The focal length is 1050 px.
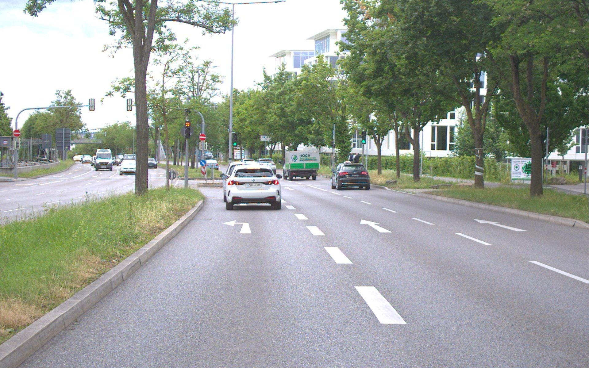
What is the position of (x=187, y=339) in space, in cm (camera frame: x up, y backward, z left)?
(-138, -915, 91)

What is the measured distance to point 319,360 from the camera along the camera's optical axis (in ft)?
27.4

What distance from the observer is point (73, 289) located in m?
11.5

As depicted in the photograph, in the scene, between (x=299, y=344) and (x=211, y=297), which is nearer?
(x=299, y=344)

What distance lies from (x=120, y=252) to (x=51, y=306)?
18.3 ft

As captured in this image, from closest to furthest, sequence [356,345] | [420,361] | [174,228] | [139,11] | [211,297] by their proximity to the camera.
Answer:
[420,361]
[356,345]
[211,297]
[174,228]
[139,11]

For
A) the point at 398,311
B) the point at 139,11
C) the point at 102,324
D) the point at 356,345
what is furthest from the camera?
the point at 139,11

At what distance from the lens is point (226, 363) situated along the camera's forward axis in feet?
26.9

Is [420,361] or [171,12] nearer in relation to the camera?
[420,361]

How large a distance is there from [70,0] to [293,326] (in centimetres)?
2707

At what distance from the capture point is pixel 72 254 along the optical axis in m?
13.7

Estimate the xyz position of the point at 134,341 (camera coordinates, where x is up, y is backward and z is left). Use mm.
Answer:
(-1371, -8988, 1349)

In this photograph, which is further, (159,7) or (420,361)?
(159,7)

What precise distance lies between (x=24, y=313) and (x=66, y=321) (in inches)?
15.2

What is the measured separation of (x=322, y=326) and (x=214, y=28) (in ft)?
80.1

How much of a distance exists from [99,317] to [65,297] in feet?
1.68

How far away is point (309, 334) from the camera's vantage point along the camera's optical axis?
30.8 ft

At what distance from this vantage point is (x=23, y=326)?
891 cm

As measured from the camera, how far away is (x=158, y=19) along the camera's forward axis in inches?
1387

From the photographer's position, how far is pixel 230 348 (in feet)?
28.7

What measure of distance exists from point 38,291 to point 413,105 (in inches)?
1944

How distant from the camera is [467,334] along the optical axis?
9520mm

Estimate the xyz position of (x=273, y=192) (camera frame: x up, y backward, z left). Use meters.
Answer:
(-0.40, -33.49, 0.62)
